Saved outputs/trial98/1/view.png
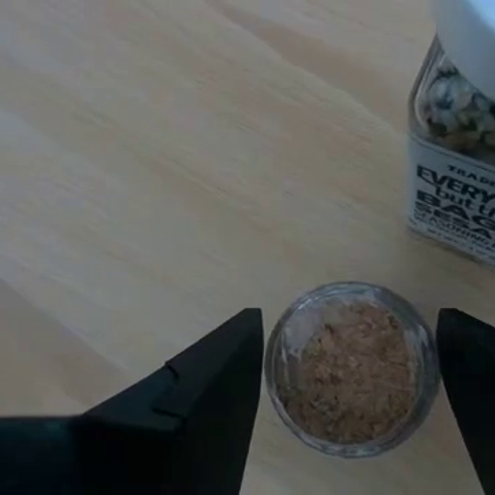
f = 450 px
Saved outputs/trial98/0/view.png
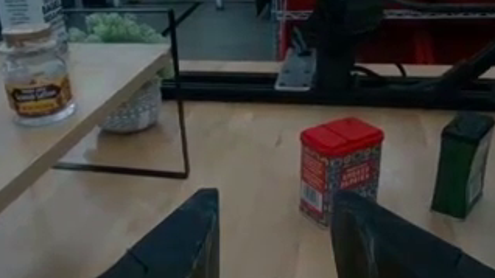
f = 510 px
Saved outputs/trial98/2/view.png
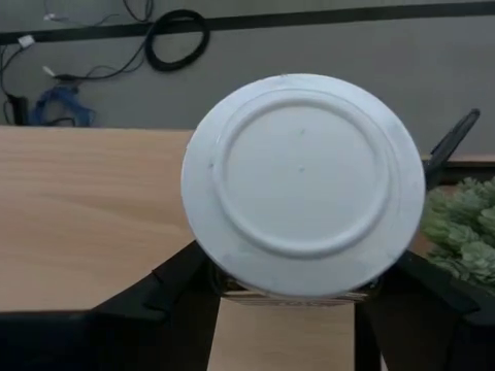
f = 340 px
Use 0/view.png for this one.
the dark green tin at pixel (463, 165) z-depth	42.8 cm
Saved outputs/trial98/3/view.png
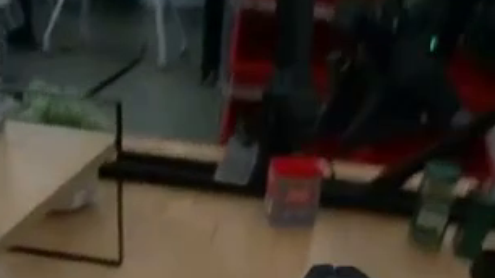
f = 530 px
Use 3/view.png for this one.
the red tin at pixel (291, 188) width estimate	7.0 cm
